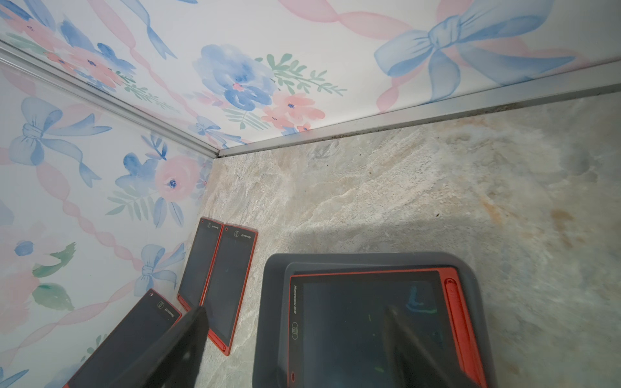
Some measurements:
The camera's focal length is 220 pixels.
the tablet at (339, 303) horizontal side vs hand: right
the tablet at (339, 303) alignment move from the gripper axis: right by 5.4 cm; down by 15.9 cm
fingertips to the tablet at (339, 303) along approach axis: 13.2 cm
